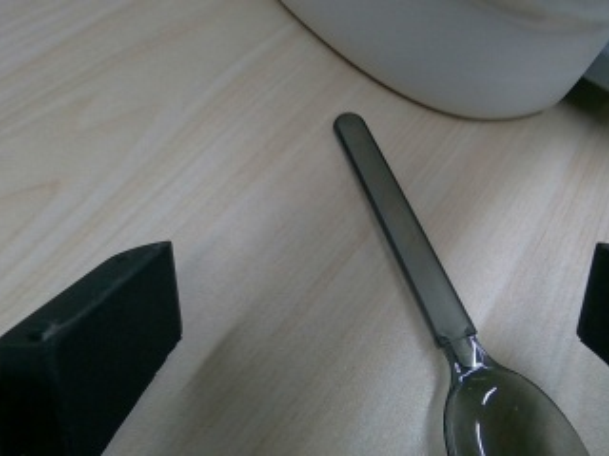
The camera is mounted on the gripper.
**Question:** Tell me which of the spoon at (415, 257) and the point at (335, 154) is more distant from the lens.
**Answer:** the point at (335, 154)

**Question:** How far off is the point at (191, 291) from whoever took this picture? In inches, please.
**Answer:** 4.6in

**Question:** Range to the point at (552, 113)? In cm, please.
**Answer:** 14.6cm

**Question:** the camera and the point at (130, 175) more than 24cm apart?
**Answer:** no

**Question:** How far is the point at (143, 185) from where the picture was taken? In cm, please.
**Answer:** 13.5cm

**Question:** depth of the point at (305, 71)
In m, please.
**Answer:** 0.159m

